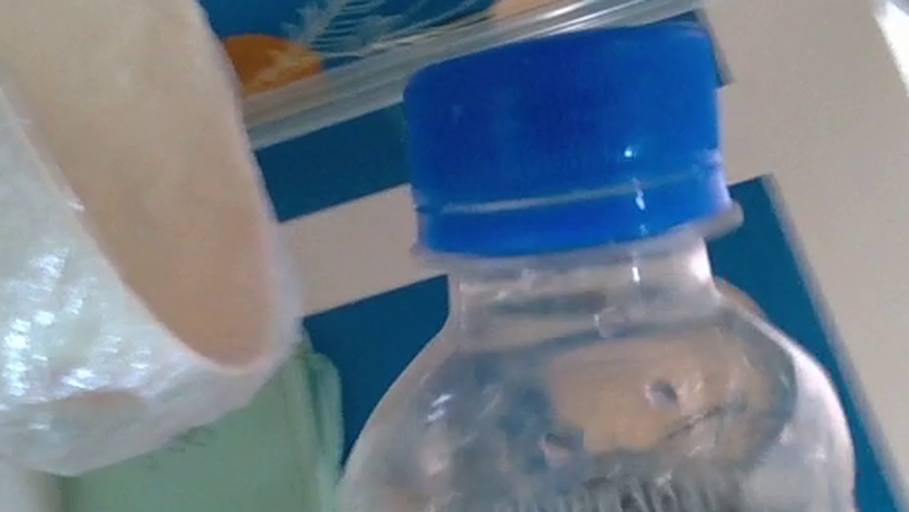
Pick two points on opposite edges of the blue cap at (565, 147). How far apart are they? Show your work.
Actual size ≈ 2.2 cm
Endpoints: (555, 38), (576, 247)
Apparent size = √((576 − 555)² + (247 − 38)²) = 210 px
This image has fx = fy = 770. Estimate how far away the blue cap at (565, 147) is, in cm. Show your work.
Depth = focal length × actual size ÷ apparent size = 770 × 2.2 ÷ 210 = 8.1 cm
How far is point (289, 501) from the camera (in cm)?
62.4
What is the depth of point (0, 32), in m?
0.385
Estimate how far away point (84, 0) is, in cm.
38.7
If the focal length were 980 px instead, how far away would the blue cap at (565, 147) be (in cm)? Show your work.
Depth = focal length × actual size ÷ apparent size = 980 × 2.2 ÷ 210 = 10.3 cm
